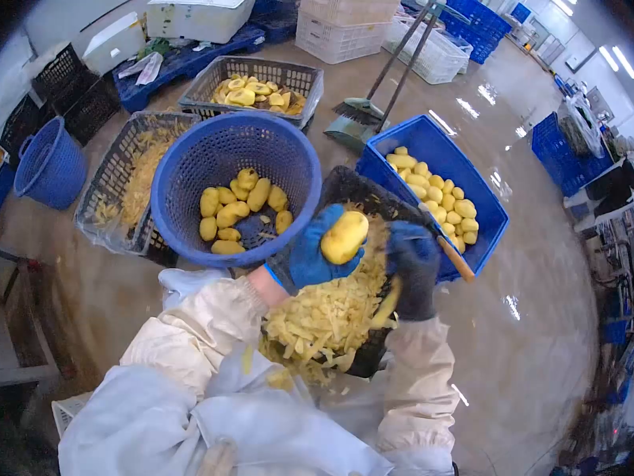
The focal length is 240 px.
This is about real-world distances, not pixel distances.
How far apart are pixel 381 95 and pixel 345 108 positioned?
0.81m

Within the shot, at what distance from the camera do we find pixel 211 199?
32.55 inches

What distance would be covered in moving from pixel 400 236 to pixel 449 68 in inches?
71.51

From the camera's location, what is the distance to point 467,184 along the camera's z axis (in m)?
0.95

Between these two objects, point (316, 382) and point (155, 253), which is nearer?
point (155, 253)

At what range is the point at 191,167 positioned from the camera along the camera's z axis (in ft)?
2.26

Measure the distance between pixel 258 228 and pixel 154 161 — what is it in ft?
1.80

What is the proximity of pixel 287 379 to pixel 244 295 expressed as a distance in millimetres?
326

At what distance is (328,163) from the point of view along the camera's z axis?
1.02 m

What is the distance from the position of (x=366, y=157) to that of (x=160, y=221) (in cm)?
69.9

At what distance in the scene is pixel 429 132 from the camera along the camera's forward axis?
92.9 cm

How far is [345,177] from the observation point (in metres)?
0.73

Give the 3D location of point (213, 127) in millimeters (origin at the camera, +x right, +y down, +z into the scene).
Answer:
(-310, -335, 633)

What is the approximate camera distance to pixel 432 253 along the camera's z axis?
0.34 metres

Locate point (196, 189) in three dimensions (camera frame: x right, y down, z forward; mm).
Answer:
(-421, -177, 773)

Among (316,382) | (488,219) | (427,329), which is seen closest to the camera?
(427,329)

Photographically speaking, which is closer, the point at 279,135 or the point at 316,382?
the point at 279,135

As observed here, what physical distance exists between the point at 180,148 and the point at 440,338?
2.486ft

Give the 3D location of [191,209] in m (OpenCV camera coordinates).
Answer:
(-0.432, -0.105, 0.755)

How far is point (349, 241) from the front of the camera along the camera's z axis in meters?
0.37

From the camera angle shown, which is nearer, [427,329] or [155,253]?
[427,329]

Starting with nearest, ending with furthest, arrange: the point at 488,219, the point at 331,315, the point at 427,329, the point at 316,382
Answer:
the point at 427,329 < the point at 331,315 < the point at 316,382 < the point at 488,219

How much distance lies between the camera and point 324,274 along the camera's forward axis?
38.8 cm
